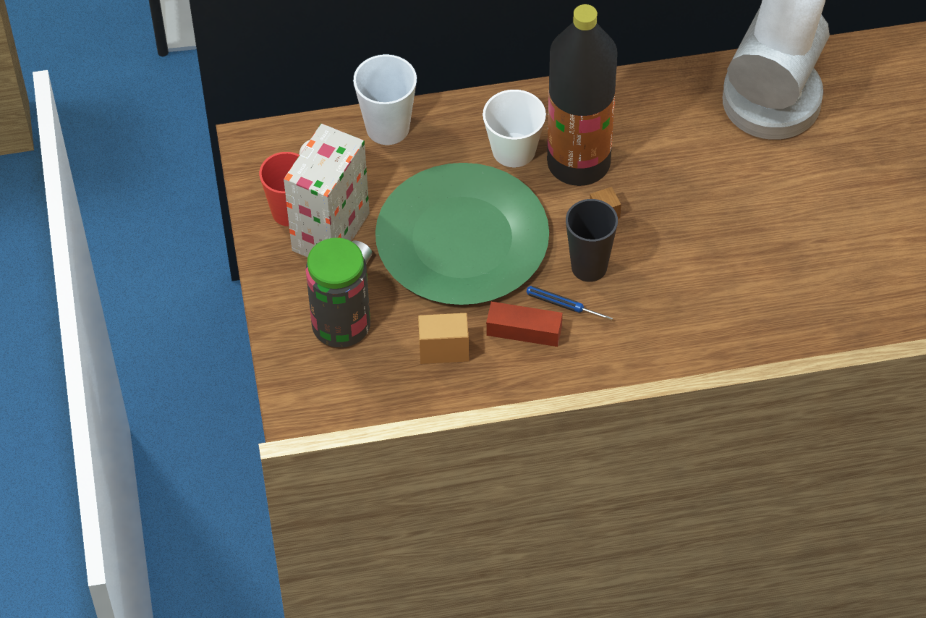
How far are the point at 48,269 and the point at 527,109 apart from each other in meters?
1.198

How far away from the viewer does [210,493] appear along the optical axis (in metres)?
4.161

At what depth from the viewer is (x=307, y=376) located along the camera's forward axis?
3363 mm

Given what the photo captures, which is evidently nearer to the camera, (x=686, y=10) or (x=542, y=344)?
(x=542, y=344)

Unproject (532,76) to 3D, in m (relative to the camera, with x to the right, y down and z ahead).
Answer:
(0.109, -0.367, 4.073)

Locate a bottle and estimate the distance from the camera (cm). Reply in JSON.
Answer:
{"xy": [581, 100], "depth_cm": 337.4}

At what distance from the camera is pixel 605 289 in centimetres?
343.4

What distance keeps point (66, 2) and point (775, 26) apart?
175.9 centimetres

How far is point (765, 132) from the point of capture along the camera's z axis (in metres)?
3.554

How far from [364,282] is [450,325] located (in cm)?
12.6

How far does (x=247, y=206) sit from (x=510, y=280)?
38.1 centimetres

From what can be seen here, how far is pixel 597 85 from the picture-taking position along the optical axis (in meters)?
3.353

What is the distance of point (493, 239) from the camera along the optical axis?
3.477 metres

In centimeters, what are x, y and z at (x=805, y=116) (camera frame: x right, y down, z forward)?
(47.1, -26.4, 354.9)

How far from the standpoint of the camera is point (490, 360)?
337.4 cm

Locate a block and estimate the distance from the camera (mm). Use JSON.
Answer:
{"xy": [443, 338], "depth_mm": 3323}

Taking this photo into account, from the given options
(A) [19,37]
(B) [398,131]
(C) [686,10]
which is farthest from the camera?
(A) [19,37]

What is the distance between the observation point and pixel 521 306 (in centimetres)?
338.2

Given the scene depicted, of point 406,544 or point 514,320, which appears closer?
point 406,544
